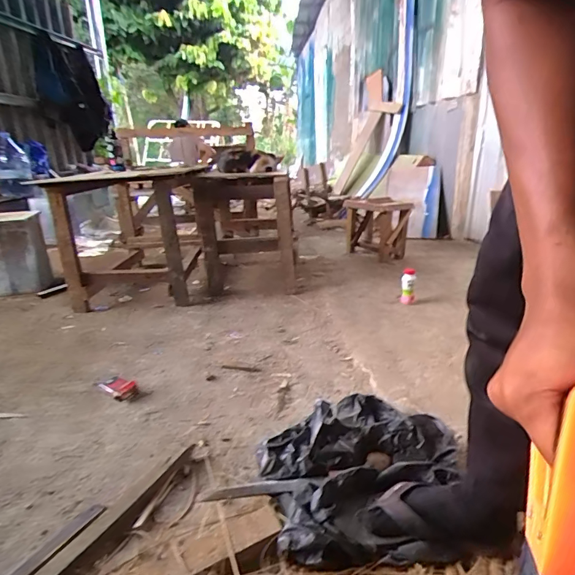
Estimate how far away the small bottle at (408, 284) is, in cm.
161.1
